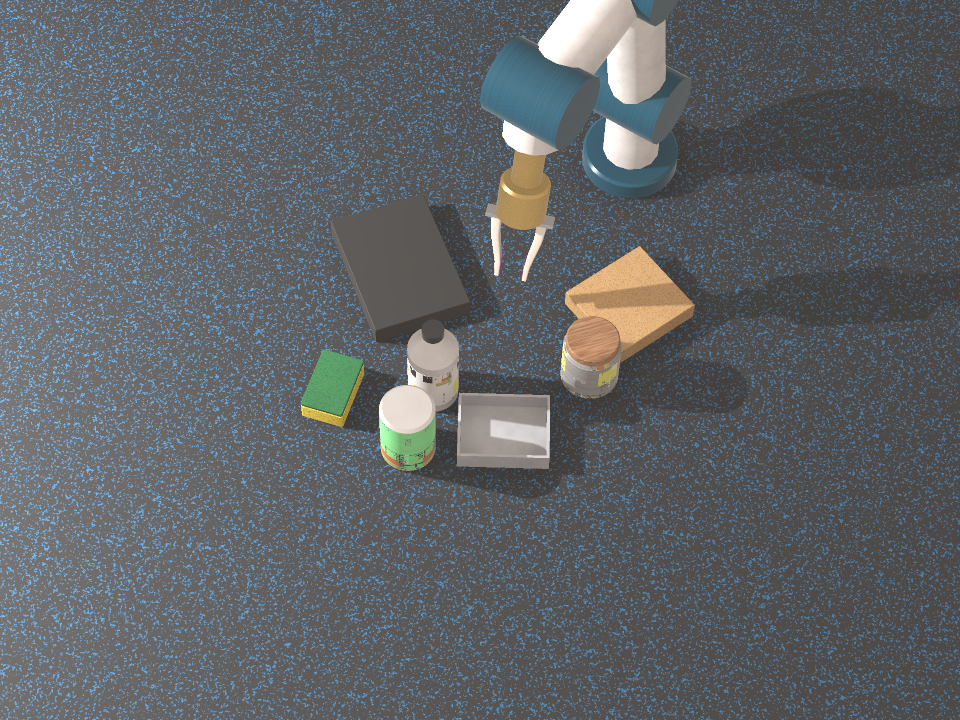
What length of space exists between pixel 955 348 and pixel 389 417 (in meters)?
0.811

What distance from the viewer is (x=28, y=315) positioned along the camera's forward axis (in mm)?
3192

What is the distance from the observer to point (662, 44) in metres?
3.052

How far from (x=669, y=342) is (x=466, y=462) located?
345 mm

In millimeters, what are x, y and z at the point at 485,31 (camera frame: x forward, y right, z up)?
(3466, 8, 498)

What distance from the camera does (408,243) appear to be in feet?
10.583

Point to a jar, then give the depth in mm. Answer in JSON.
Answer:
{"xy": [591, 357], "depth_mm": 3054}

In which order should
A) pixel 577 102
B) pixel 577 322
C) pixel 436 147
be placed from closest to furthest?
1. pixel 577 102
2. pixel 577 322
3. pixel 436 147

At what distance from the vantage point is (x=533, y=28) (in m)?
3.470

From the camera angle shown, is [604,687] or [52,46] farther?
[52,46]

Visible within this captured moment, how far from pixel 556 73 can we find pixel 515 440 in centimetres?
52.8

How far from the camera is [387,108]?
338.8 centimetres

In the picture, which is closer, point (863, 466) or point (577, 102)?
point (577, 102)

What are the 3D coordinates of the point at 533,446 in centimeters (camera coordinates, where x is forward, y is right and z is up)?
(309.2, 7.2, -11.7)

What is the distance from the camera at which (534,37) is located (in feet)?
11.357

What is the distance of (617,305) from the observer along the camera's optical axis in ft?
10.427

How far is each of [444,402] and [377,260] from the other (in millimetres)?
242

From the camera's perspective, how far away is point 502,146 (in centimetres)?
335.5
